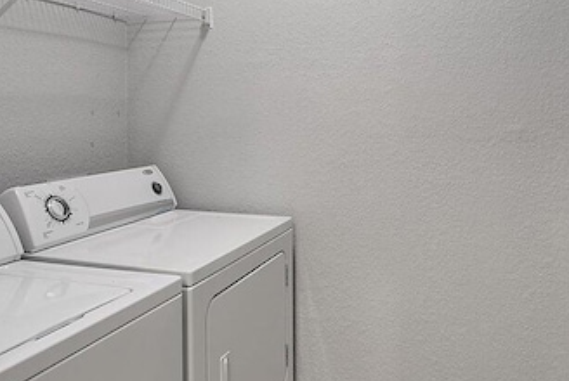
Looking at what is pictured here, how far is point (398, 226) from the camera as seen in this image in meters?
2.02

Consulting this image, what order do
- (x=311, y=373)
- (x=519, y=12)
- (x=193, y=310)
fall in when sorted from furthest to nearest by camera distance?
(x=311, y=373) → (x=519, y=12) → (x=193, y=310)

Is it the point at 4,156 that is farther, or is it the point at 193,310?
the point at 4,156

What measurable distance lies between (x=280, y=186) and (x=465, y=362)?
942 mm

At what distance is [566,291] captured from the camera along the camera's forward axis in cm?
185

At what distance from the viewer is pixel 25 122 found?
188cm

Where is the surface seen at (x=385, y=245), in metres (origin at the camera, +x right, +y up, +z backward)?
(0.39, -0.20, -2.05)

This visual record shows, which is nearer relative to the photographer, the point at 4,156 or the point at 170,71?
the point at 4,156

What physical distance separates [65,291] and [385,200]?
3.85ft

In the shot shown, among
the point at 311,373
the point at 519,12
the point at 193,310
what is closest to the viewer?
the point at 193,310

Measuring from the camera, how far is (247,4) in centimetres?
211

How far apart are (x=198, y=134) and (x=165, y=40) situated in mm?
442

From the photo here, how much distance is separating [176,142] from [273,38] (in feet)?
2.05

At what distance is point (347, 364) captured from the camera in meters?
2.16

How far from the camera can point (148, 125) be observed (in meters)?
2.36

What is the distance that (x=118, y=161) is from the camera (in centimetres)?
236

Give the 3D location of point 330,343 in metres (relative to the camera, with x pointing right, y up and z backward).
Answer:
(0.18, -0.59, -2.18)

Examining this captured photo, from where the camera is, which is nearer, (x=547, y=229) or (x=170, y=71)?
(x=547, y=229)

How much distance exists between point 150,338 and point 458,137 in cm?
125

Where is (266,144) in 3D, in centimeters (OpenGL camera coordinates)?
(-7, 19, -216)

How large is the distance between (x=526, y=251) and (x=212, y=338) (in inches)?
44.0

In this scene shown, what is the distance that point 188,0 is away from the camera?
2200 millimetres

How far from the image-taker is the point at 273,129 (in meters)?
2.14
